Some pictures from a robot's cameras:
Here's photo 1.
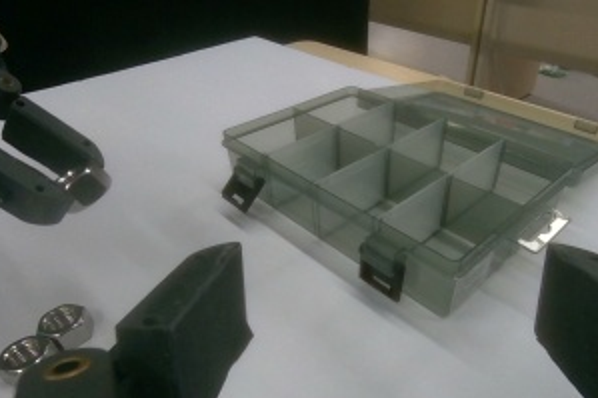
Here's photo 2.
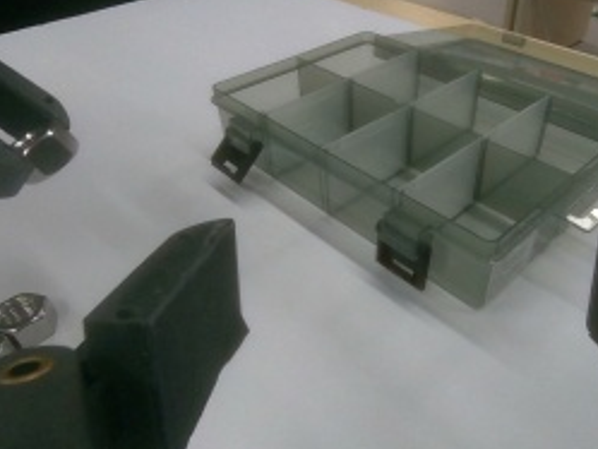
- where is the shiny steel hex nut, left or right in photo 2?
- Left
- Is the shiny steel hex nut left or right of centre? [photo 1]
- Left
